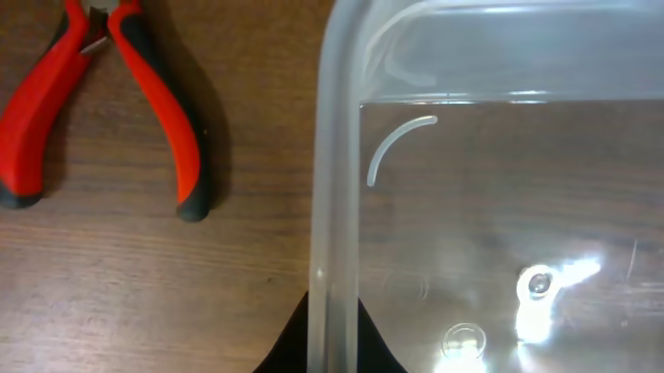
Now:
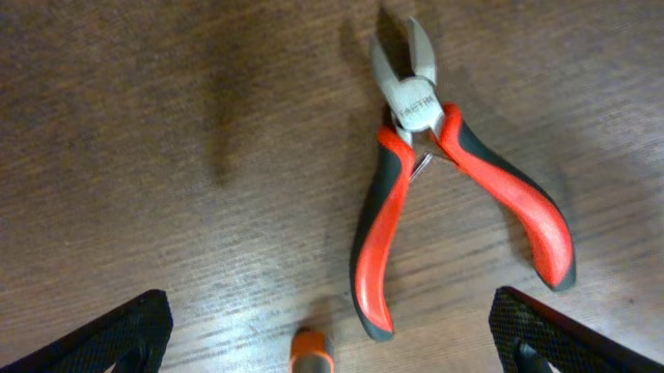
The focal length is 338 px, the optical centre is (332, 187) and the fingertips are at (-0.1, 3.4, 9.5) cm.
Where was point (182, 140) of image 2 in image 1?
out of view
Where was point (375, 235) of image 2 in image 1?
[25, 85]
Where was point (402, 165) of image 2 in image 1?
[69, 23]
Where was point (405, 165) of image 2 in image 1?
[72, 24]
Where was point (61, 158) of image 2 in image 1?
out of view
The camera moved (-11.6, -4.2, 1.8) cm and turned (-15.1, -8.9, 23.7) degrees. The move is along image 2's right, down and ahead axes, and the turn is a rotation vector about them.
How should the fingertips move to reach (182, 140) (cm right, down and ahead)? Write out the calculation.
In image 1: out of view, so can't triangulate
Depth by eye ~ 11.0 cm
Right of the camera = (x - centre x) * depth / focal length = (182 - 332) * 11.0 / 338 = -4.9 cm
Down from the camera = (y - centre y) * depth / focal length = (140 - 187) * 11.0 / 338 = -1.5 cm
From the fingertips = (right, down, depth) - fingertips = (-4.9, -1.5, 11.0) - (-0.1, 3.4, 9.5) = (-4.8, -4.9, 1.5) cm
Is that point where the fingertips would close? no
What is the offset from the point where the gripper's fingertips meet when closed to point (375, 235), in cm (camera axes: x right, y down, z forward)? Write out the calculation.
In image 1: (25, 85)
Lens distortion: small
With the camera's turn undone = (25, 85) rotated by (15.1, 8.9, -23.7) degrees = (63, 121)
Shift in x = 63 - 375 = -312 px
Pixels from centre = 63 - 332 = -269 px
Depth = (focal length * move right - pixels from centre * move ahead) / shift = (338 * (-11.6) - (-269) * 1.8) / (-312) = (-3920.8 - (-484.2)) / (-312) = -3436.6 / (-312) = 11.0 cm
Right of the camera = (x - centre x) * depth / focal length = (375 - 332) * 11.0 / 338 = 1.4 cm
Down from the camera = (y - centre y) * depth / focal length = (235 - 187) * 11.0 / 338 = 1.6 cm
From the fingertips = (right, down, depth) - fingertips = (1.4, 1.6, 11.0) - (-0.1, 3.4, 9.5) = (1.5, -1.8, 1.5) cm
Is that point where the fingertips would close? no
